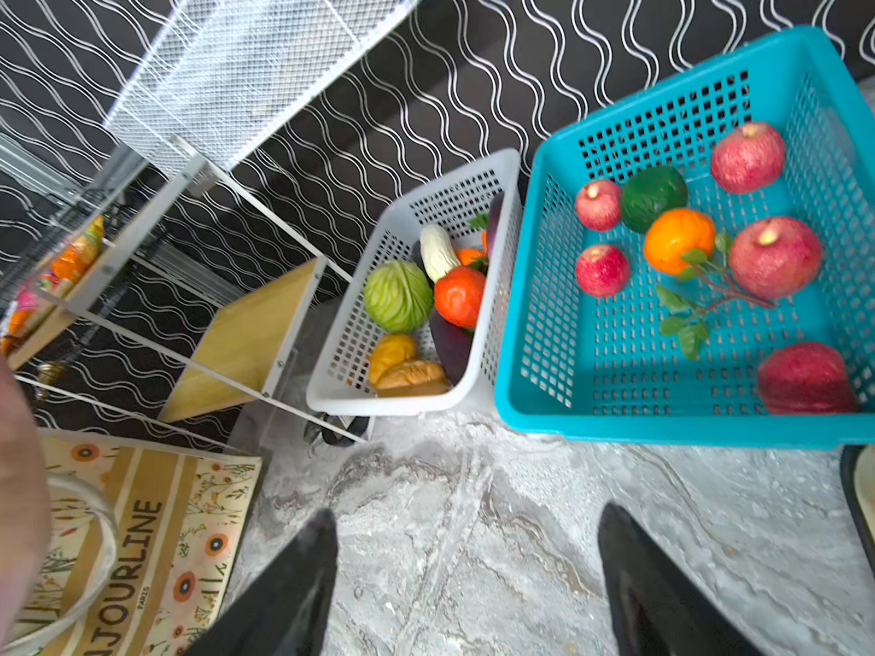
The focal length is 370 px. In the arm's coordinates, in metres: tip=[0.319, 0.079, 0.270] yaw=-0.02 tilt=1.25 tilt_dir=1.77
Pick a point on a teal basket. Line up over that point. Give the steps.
Teal basket: pixel (595, 379)
Going straight down, the gripper lands at: (661, 607)
Error right in the image ≈ -0.005 m
Error up in the image ≈ 0.176 m
Image right, in the arm's axes = (cos(yaw), sin(yaw)) = (cos(-0.02), sin(-0.02)) = (1.000, -0.020)
Image up, in the arm's axes = (-sin(yaw), cos(yaw)) = (0.020, 1.000)
Move = error right × image right + error up × image up = -0.005 × (1.000, -0.020) + 0.176 × (0.020, 1.000) = (-0.001, 0.176) m
New position = tip + move = (0.319, 0.079) + (-0.001, 0.176) = (0.318, 0.255) m
Length of the move = √((-0.001)² + 0.176²) = 0.176 m
Already lined up (within 0.02 m)? 0.176 ≥ 0.02, so no
